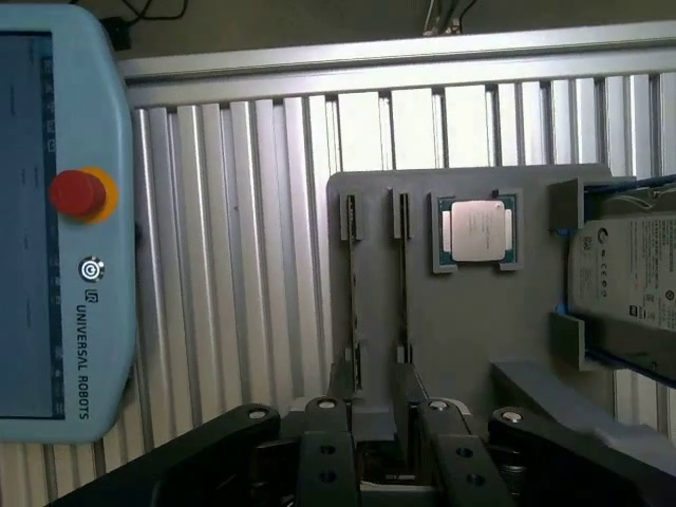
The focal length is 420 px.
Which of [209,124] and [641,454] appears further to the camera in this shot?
[209,124]

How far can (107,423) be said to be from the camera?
0.942 feet

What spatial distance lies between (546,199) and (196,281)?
0.878 feet

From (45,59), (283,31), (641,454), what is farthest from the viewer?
(283,31)

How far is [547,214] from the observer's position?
0.303m

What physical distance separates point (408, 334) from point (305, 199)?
4.91 inches

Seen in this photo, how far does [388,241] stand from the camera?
306 mm

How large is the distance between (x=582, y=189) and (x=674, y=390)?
0.605 ft

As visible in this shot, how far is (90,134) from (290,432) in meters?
0.258

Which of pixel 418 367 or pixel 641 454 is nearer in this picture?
pixel 641 454

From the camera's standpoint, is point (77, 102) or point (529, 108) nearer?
point (77, 102)

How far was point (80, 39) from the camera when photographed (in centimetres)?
26.5

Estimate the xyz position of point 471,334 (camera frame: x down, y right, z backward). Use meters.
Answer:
(0.056, 0.100, -0.308)

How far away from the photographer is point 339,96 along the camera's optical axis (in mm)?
309

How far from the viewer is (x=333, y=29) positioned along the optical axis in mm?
1121

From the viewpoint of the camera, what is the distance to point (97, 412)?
0.283 metres

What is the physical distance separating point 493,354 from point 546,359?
4.0 cm

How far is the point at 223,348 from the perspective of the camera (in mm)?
318

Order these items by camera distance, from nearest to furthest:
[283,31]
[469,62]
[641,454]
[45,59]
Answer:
[641,454], [45,59], [469,62], [283,31]

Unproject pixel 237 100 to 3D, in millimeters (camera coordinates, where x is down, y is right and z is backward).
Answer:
(-119, -75, -312)

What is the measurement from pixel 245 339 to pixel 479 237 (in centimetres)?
18.8

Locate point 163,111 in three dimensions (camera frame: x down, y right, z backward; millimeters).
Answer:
(-111, -131, -311)

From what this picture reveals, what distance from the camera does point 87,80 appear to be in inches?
10.54
